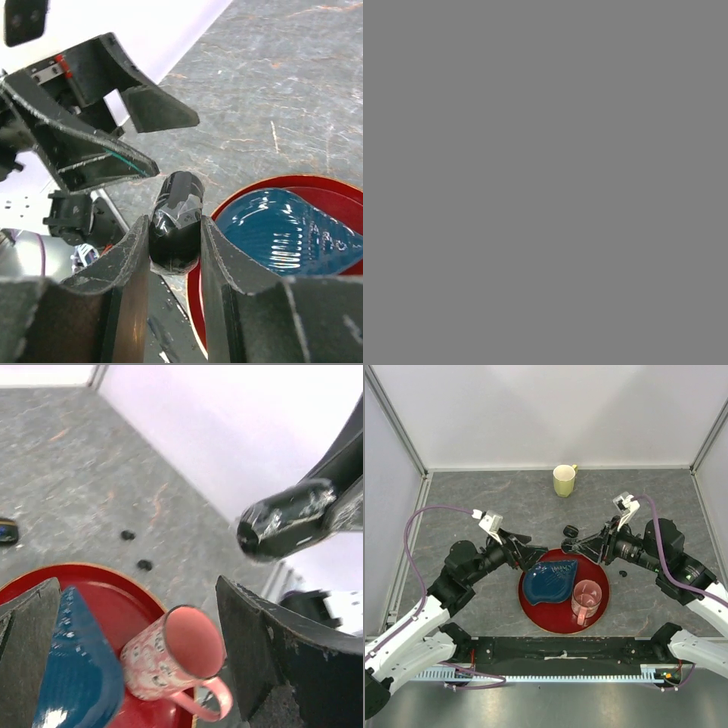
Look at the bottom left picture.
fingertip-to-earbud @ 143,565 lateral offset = right: 0.7 centimetres
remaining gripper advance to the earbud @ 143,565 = 23.2 centimetres
